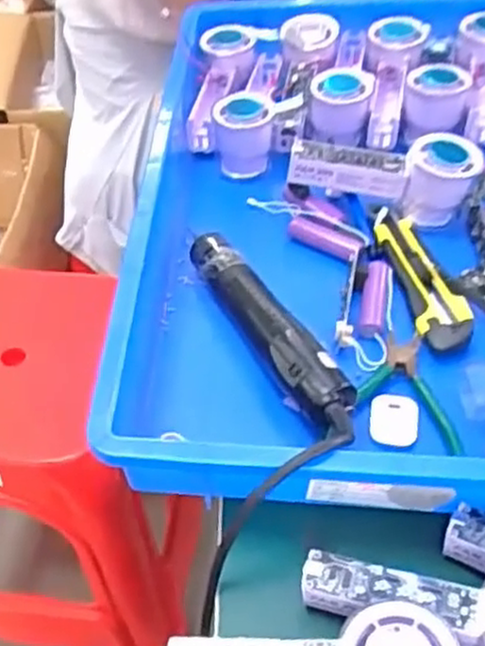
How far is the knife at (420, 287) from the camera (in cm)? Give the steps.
Edges: (373, 219), (465, 345)
Actual size across the view ≈ 12.1 cm
Size in pixels = √((465 - 373)² + (345 - 219)²) = 156 px
Focal length ≈ 740 px
Depth = focal length × actual size / size in pixels = 740 × 12.1 / 156 = 57.4 cm
